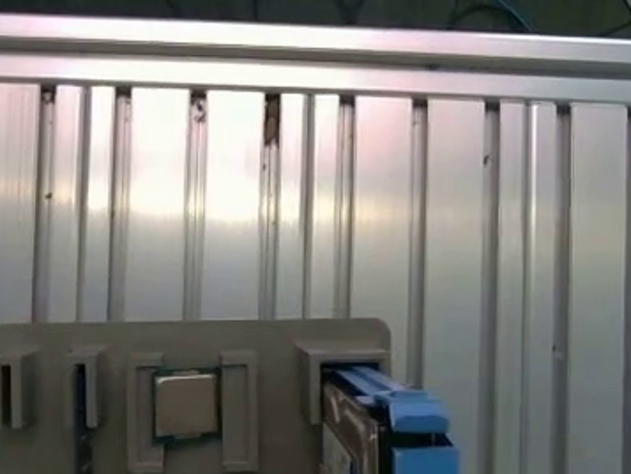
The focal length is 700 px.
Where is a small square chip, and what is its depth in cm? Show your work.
Pixel: (184, 405)
Edges: (184, 372), (186, 437)
Size in the image = √((186 - 184)² + (437 - 372)²) = 65 px
True size ≈ 3.3 cm
Depth = focal length × true size / size in the image = 700 × 3.3 / 65 = 35.5 cm
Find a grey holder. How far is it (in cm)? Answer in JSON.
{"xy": [57, 450], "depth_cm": 35.8}
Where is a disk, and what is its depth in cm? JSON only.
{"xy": [352, 462], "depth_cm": 25.4}
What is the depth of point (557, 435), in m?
0.378
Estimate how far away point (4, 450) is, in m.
0.357
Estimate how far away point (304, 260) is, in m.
0.376
